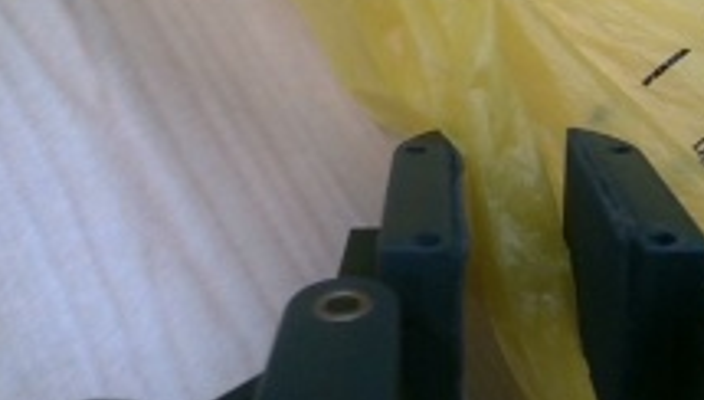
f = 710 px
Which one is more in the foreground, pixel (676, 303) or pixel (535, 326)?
pixel (676, 303)
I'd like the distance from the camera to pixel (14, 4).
0.131 m
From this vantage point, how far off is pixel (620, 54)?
0.113 m
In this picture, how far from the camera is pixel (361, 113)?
0.102 m
